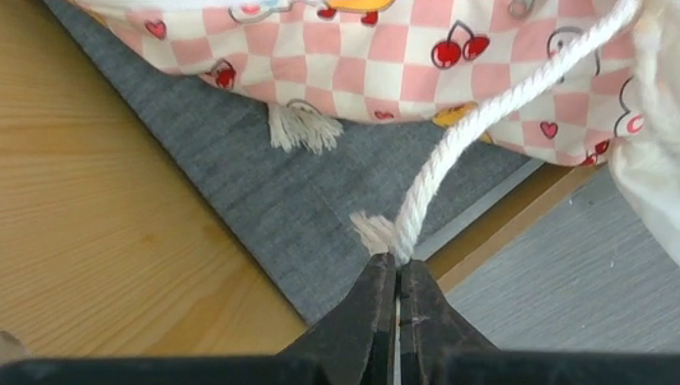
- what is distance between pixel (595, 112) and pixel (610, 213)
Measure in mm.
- approx. 173 millimeters
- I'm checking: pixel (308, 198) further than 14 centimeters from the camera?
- yes
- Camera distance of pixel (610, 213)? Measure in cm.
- approx. 37.2 centimeters
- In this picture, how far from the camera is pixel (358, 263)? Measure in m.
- approx. 0.311 meters
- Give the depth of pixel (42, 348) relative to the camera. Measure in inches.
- approx. 5.8 inches
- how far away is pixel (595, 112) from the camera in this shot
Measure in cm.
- approx. 22.8 centimeters
